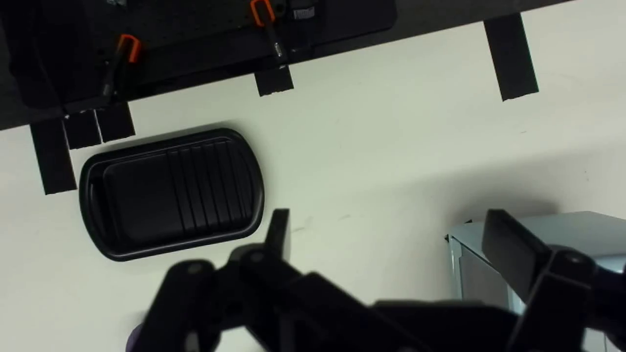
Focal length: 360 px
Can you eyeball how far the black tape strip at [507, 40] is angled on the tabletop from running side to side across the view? 74 degrees
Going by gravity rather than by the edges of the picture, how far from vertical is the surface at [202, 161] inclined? 90 degrees
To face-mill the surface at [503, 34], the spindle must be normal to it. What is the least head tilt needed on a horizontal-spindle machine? 90 degrees
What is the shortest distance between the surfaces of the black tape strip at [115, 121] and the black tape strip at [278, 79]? 189 millimeters
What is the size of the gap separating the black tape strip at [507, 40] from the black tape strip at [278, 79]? 272 millimeters
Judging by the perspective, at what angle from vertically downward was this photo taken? 5 degrees
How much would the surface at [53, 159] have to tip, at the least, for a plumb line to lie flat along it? 90 degrees
